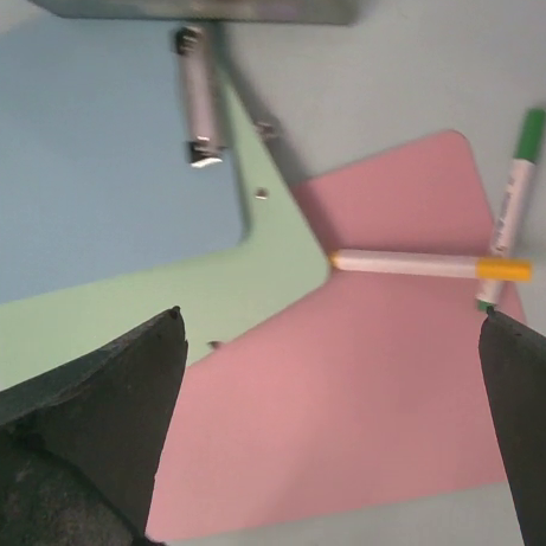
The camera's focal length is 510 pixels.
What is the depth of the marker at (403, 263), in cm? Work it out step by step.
Physical size: about 12.0 cm
Endpoints: (330, 259), (530, 270)
Size in pixels = sqrt((530 - 330)^2 + (270 - 259)^2) = 200 px
Distance = focal length * physical size / size in pixels = 510 * 12.0 / 200 = 30.6 cm
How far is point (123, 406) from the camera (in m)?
0.10
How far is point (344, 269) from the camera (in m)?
0.33
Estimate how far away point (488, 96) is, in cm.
30.8
